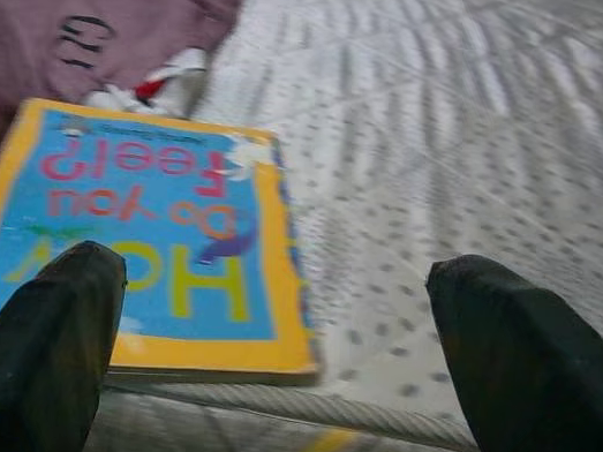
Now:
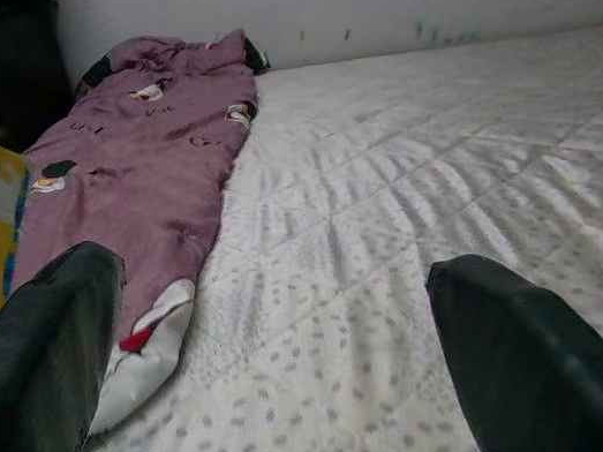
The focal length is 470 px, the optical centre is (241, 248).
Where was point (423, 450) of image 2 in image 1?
[380, 220]
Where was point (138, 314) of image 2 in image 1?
[152, 66]
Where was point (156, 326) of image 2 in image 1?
[168, 82]
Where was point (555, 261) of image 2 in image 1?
[539, 121]
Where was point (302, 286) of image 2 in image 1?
[307, 88]
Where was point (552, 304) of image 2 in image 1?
on the gripper
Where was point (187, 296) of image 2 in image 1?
[202, 65]
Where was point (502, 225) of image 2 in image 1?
[504, 84]
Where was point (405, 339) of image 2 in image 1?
[388, 147]
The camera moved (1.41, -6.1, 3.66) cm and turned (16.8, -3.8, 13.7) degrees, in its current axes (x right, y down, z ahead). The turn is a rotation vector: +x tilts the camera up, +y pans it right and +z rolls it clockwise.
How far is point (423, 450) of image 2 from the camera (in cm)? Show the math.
Match in image 1: (380, 220)
Lens distortion: small
Without the rotation = (380, 220) rotated by (-16.8, 3.8, -13.7) degrees = (423, 322)
Shift in y = 322 - 450 = -128 px
Pixels from centre = 322 - 248 = 74 px
Depth = (focal length * move down - pixels from centre * move ahead) / shift = (470 * (-6.1) - 74 * 3.66) / (-128) = (-2867 - 270.84) / (-128) = -3137.84 / (-128) = 24.5 cm
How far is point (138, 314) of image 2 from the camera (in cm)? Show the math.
Match in image 1: (152, 66)
Lens distortion: small
Without the rotation = (152, 66) rotated by (-16.8, 3.8, -13.7) degrees = (166, 232)
Shift in y = 232 - 314 = -82 px
Pixels from centre = 232 - 248 = -16 px
Depth = (focal length * move down - pixels from centre * move ahead) / shift = (470 * (-6.1) - (-16) * 3.66) / (-82) = (-2867 - (-58.56)) / (-82) = -2808.44 / (-82) = 34.2 cm
